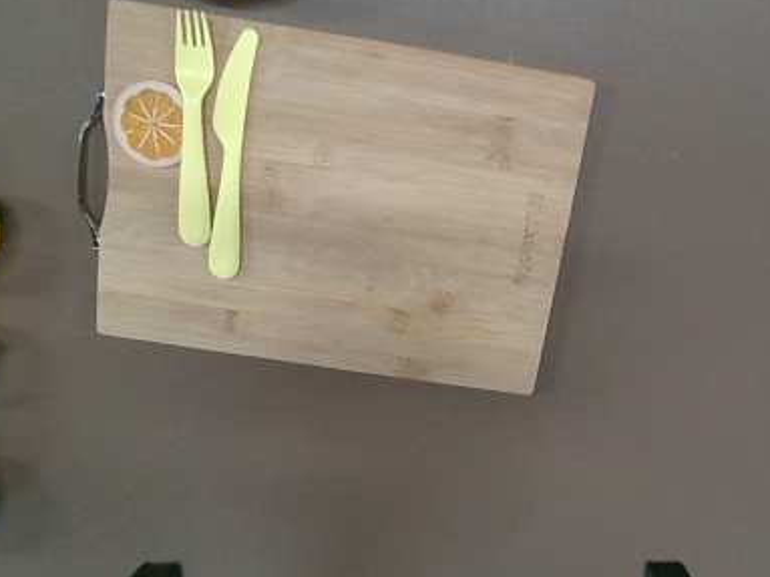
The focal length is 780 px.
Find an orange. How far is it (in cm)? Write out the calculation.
Location: (147, 105)
Endpoints: (147, 81), (147, 163)
Apparent size = 163 − 81 = 82 px
Physical size ≈ 5.6 cm
Distance = focal length × physical size / apparent size = 780 × 5.6 / 82 = 53.3 cm
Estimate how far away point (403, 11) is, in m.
0.535
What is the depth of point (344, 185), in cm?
55.3
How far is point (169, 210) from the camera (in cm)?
55.2
